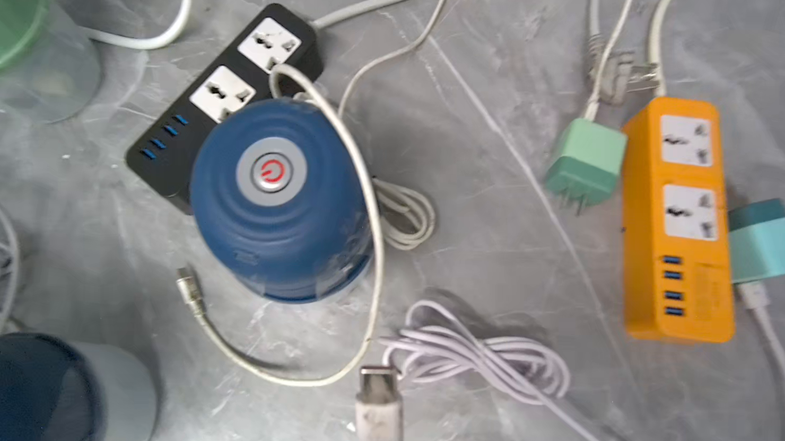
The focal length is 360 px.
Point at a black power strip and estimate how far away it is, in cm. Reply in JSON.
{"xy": [278, 35], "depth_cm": 26.5}
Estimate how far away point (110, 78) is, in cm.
29.2
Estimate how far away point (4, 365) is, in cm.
15.4
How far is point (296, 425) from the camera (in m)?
0.238
